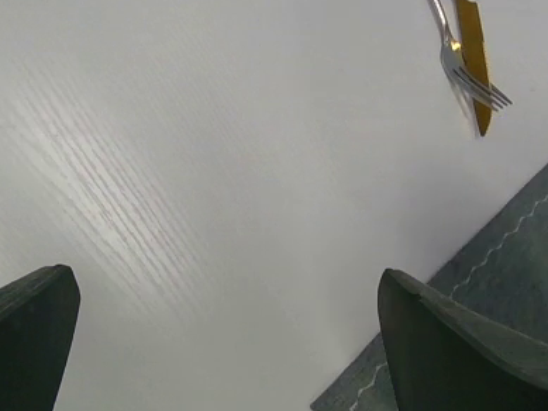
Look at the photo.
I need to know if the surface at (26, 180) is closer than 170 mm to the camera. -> No.
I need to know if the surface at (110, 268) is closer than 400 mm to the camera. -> Yes.
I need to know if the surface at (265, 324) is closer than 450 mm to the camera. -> Yes.
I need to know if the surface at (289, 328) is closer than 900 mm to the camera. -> Yes.
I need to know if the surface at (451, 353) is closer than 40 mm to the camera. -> No.
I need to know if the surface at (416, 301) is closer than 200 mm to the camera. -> Yes.
